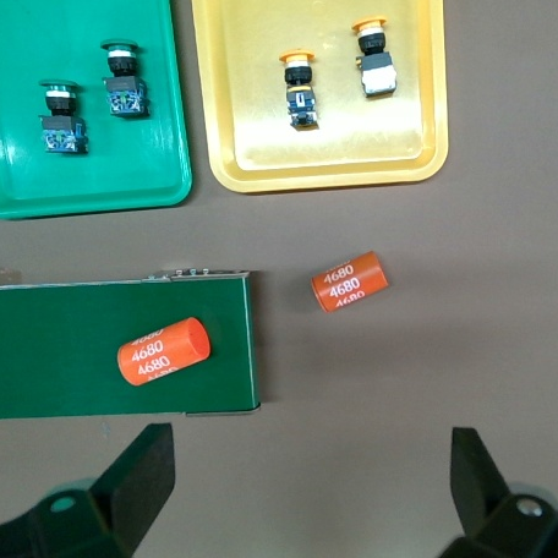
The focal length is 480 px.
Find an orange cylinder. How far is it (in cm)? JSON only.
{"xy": [171, 349], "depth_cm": 49.4}
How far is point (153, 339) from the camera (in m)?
0.501
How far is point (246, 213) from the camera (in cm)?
56.1
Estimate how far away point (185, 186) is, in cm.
53.7
